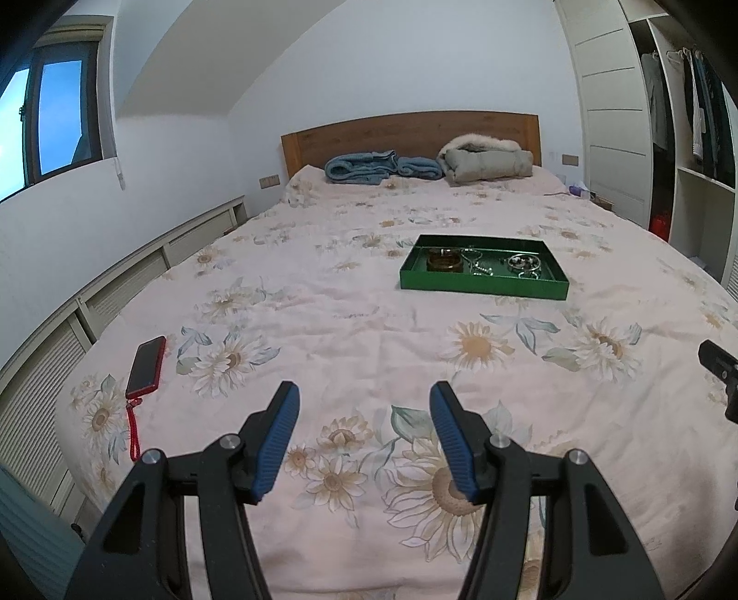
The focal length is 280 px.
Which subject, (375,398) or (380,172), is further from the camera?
(380,172)

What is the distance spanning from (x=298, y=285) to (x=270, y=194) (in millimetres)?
1801

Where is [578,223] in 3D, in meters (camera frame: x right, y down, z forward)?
(0.709, -0.291, 0.716)

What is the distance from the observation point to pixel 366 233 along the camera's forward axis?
2.685 ft

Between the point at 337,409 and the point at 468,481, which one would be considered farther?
the point at 337,409

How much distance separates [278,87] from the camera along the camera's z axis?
60.77 inches

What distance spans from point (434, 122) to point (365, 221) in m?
1.232

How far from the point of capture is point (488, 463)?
0.228 ft

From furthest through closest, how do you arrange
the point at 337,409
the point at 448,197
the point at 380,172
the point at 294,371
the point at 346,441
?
the point at 380,172, the point at 448,197, the point at 294,371, the point at 337,409, the point at 346,441

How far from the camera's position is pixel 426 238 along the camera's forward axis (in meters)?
0.647

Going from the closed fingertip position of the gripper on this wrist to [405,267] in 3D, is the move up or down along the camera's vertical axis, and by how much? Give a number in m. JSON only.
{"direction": "up", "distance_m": 0.114}

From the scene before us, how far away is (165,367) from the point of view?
1.325ft

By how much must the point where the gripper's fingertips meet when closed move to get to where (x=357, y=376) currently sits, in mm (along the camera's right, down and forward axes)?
(-10, 44, 205)

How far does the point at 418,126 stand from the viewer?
1595 mm

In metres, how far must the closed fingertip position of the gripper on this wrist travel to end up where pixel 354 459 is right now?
0.155

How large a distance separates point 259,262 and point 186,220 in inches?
45.09

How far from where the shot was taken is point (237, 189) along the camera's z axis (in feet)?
6.421

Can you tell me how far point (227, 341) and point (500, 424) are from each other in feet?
1.401

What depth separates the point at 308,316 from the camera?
469 millimetres

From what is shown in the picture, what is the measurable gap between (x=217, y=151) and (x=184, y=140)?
0.363 meters

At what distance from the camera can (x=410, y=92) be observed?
4.919 ft

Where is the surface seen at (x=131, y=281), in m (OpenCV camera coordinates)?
(-1.181, -0.150, 1.064)

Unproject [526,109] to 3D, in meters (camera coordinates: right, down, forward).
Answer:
(1.154, -1.449, 1.403)

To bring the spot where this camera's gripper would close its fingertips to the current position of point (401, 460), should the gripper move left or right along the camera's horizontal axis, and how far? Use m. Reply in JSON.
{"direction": "right", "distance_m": 0.033}

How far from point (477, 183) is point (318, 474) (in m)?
1.522

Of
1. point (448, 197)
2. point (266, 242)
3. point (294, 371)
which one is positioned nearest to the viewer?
point (294, 371)

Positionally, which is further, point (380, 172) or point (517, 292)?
point (380, 172)
